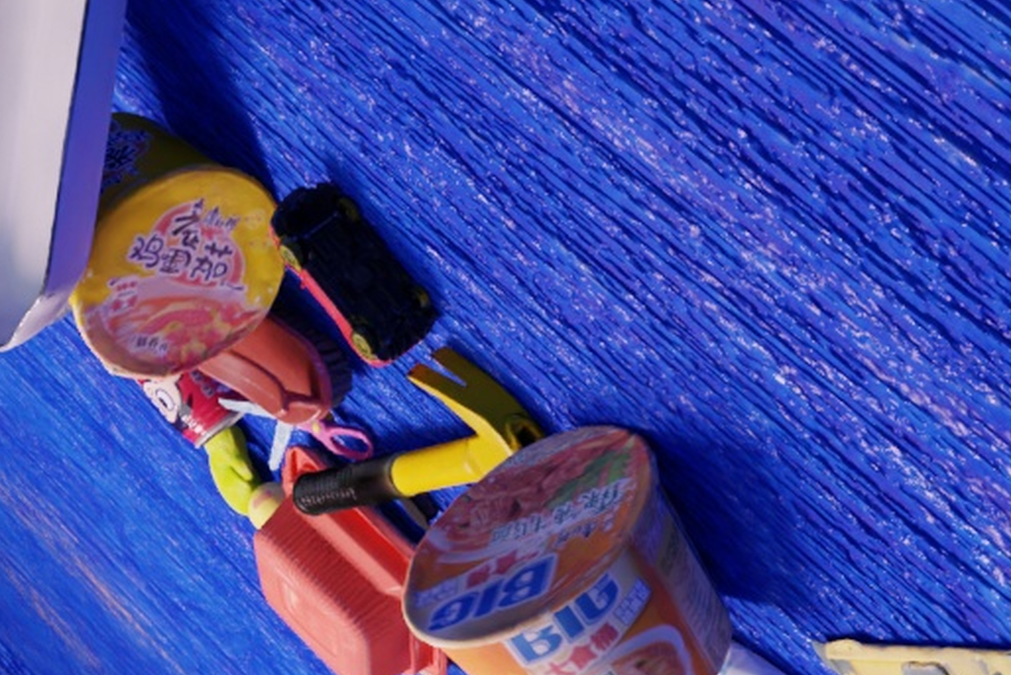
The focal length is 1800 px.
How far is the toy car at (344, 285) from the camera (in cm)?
98.5
